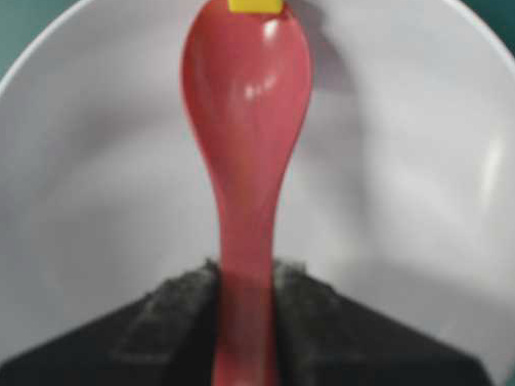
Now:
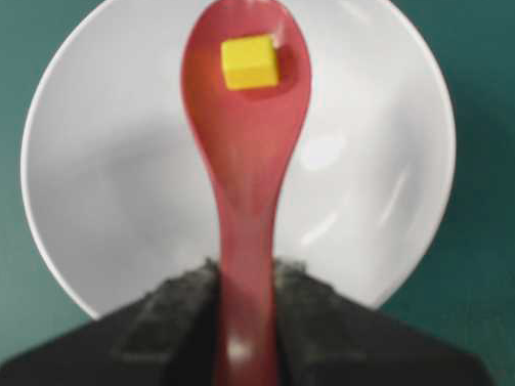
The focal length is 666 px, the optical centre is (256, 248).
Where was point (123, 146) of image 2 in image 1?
[101, 213]
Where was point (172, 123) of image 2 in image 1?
[164, 171]
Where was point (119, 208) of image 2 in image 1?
[100, 297]
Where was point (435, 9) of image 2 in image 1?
out of view
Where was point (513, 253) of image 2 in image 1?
out of view
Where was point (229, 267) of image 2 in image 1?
moved
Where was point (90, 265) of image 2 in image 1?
out of view
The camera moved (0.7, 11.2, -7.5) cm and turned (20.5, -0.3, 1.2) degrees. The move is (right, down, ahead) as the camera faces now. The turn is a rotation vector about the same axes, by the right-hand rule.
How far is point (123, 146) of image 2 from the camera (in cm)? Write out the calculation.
Match in image 1: (101, 213)
Lens distortion: small
With the camera's turn undone = (101, 213) rotated by (-20.5, 0.3, -1.2) degrees = (99, 461)
Disparity in y = 461 - 146 = 315 px
Pixels from centre = 461 - 248 = 213 px
Depth = (focal length · move down - pixels from centre · move ahead) / disparity = (666 · 11.2 - 213 · (-7.5)) / 315 = (7459.2 - (-1597.5)) / 315 = 9056.7 / 315 = 28.8 cm
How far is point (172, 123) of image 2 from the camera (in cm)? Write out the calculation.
Match in image 1: (164, 171)
Lens distortion: small
With the camera's turn undone = (164, 171) rotated by (-20.5, 0.3, -1.2) degrees = (166, 415)
Disparity in y = 415 - 123 = 292 px
Pixels from centre = 415 - 248 = 167 px
Depth = (focal length · move down - pixels from centre · move ahead) / disparity = (666 · 11.2 - 167 · (-7.5)) / 292 = (7459.2 - (-1252.5)) / 292 = 8711.7 / 292 = 29.8 cm
